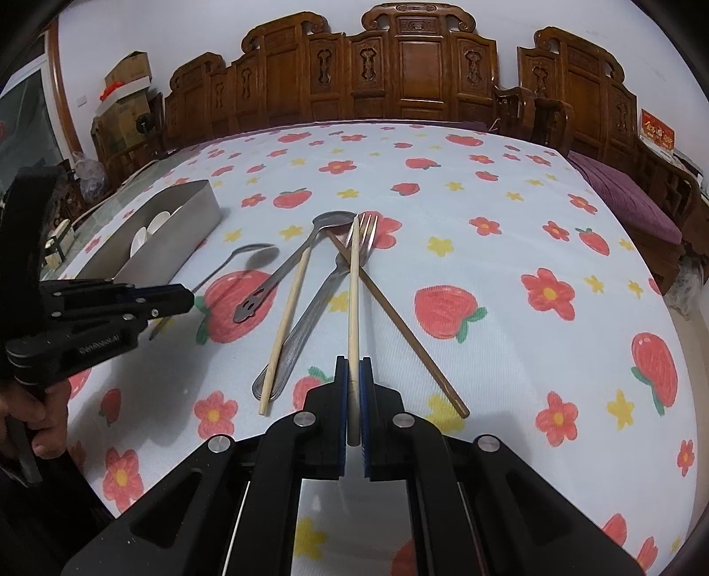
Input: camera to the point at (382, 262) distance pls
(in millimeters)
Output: The depth is 227 mm.
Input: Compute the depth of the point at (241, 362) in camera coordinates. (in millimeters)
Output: Roughly 175 mm from the viewpoint.
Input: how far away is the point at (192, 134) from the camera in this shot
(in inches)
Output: I'd estimate 53.7 in.
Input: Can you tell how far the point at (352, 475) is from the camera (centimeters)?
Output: 12.2 cm from the camera.
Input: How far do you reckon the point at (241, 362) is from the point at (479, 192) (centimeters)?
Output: The distance is about 31.9 cm.
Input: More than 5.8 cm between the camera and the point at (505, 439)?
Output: Yes
